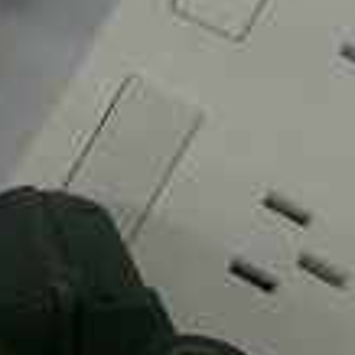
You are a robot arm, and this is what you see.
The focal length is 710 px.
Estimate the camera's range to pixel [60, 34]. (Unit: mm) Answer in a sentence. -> Pixel [60, 34] is at a depth of 152mm.
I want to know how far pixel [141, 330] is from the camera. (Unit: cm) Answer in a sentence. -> In this image, the depth of pixel [141, 330] is roughly 7.4cm.
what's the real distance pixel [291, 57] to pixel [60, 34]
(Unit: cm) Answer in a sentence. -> Measured in 3D, the distance from pixel [291, 57] to pixel [60, 34] is 4.9cm.
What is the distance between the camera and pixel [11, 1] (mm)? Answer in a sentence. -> In this image, the depth of pixel [11, 1] is roughly 152mm.
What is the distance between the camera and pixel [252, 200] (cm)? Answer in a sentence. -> In camera coordinates, pixel [252, 200] has a depth of 12.3cm.
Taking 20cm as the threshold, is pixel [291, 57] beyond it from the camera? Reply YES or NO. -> NO
